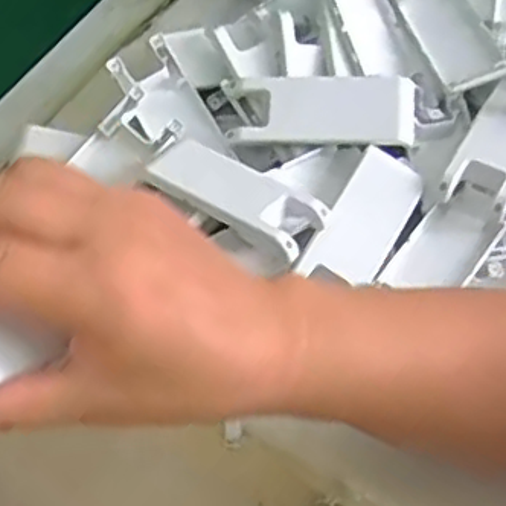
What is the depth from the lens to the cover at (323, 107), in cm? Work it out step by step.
Edges: (231, 93), (414, 96)
Physical span across the line of sight ≈ 10.2 cm
Span in the image = √((414 − 231)² + (96 − 93)²) = 183 px
Focal length ≈ 860 px
Distance = focal length × physical span ÷ span in the image = 860 × 10.2 ÷ 183 = 47.9 cm
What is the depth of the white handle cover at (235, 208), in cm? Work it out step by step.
Edges: (156, 156), (300, 251)
Physical span across the line of sight ≈ 9.2 cm
Span in the image = √((300 − 156)² + (251 − 156)²) = 173 px
Distance = focal length × physical span ÷ span in the image = 860 × 9.2 ÷ 173 = 45.7 cm
